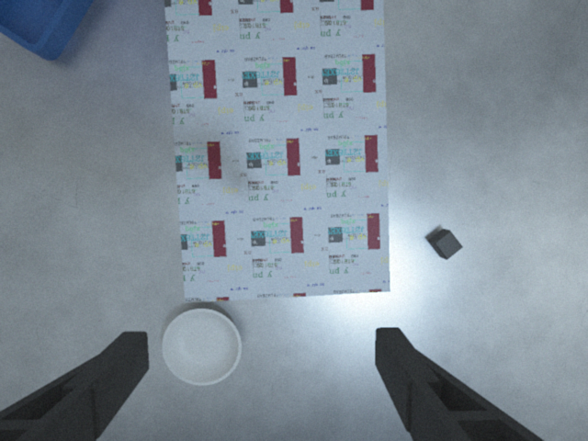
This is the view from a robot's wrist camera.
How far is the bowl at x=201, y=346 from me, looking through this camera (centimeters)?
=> about 36.1 centimeters
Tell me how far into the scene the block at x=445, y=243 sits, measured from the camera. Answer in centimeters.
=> about 34.6 centimeters
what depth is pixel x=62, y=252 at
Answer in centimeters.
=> about 35.4 centimeters
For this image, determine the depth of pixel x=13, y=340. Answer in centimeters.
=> about 35.9 centimeters
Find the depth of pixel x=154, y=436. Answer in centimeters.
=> about 37.1 centimeters
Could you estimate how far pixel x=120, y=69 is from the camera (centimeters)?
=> about 34.3 centimeters
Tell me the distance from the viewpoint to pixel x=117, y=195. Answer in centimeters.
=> about 35.2 centimeters
